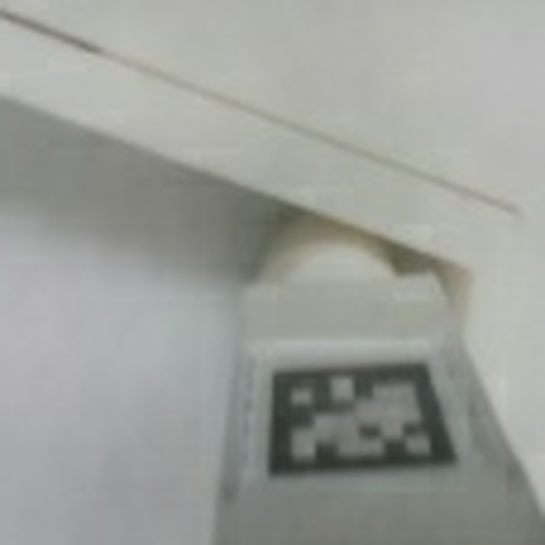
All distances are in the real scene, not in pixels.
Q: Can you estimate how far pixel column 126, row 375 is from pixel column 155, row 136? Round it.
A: 4 centimeters
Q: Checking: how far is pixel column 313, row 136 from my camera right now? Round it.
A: Somewhere near 12 centimeters.
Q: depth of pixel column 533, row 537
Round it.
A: It's 7 centimeters away.
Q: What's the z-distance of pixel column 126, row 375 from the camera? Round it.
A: 15 centimeters.
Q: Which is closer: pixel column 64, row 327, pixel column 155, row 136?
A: Should be pixel column 155, row 136.
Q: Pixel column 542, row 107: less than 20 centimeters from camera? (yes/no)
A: yes
